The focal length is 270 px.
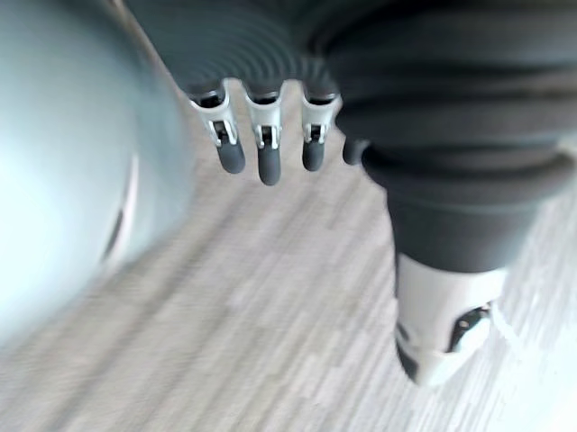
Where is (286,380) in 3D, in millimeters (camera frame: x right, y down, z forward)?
(-28, 428, 743)

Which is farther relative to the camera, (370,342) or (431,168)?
(370,342)

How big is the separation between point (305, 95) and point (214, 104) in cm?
7.3

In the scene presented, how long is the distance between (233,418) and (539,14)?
32.60 inches

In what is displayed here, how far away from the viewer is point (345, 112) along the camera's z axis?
0.062 metres

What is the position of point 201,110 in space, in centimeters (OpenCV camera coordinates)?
(-3.7, -4.4, 10.6)

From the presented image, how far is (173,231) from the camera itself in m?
0.564

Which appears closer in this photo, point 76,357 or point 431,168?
point 431,168

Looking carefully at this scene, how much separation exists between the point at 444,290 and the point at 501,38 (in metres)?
0.095

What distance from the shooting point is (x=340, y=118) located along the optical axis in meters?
0.063

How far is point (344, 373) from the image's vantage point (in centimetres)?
85.9

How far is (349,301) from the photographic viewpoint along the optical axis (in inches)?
33.57

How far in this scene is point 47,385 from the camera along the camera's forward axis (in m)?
0.466

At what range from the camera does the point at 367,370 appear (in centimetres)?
91.3

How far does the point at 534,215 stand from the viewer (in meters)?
0.063

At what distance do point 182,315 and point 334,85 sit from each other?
62.6 cm

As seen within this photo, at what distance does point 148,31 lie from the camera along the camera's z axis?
0.062 m

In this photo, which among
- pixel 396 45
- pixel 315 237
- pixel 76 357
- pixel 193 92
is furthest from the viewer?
pixel 315 237

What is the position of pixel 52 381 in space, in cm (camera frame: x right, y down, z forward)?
(-42.7, 27.7, 47.1)

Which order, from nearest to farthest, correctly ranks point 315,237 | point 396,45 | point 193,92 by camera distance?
point 396,45, point 193,92, point 315,237

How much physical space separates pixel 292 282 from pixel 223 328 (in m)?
0.208

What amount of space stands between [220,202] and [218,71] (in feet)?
1.835
